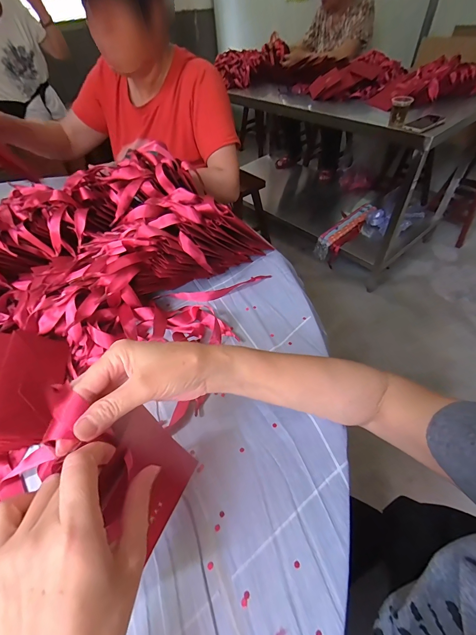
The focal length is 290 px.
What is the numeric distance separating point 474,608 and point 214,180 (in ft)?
2.540

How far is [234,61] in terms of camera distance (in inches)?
63.88

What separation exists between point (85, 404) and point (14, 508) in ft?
0.227

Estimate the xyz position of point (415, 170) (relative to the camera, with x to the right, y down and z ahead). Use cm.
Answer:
(67.2, -55.5, 109.3)

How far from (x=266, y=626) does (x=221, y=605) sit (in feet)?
0.134

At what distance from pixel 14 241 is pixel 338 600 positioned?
0.634 m

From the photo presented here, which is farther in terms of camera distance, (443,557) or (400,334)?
(400,334)

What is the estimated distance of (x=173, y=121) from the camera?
0.714 meters

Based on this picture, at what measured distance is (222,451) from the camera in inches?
13.11

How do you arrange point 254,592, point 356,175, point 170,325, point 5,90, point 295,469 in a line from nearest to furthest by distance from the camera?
point 254,592 < point 295,469 < point 170,325 < point 5,90 < point 356,175

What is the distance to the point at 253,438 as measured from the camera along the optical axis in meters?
0.340

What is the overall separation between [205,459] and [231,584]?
10.8cm

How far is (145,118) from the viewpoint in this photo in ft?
2.413

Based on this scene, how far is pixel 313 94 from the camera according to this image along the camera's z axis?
1363mm

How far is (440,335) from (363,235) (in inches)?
26.95

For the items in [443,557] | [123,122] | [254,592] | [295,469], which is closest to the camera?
[443,557]

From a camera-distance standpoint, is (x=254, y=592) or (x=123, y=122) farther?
(x=123, y=122)

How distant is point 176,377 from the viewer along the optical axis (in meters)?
0.227

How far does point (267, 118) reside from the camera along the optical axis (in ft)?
7.227

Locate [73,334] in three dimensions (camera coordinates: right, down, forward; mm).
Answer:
(-233, 24, 411)

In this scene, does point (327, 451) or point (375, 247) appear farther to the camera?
point (375, 247)

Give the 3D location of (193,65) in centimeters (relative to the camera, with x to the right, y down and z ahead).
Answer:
(-10.2, -57.8, 66.3)

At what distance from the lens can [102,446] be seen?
0.650 ft
